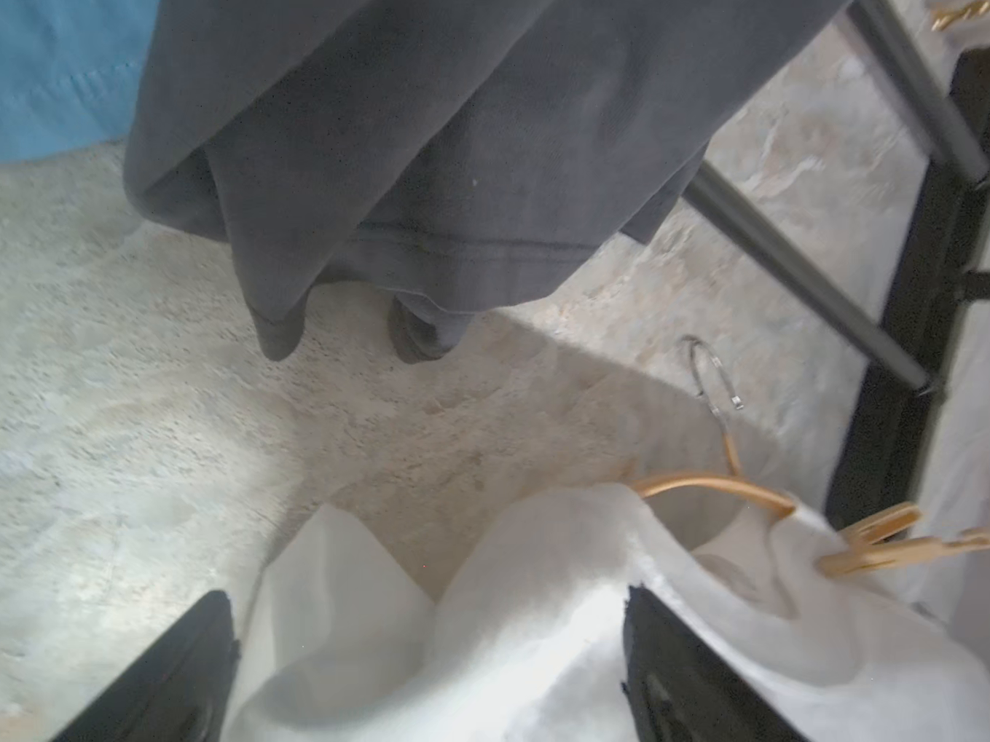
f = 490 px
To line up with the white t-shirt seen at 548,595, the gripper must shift right.
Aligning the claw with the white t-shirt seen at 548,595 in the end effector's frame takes 0.030 metres to the right and 0.029 metres down.
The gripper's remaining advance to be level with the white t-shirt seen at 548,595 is 0.022 metres.
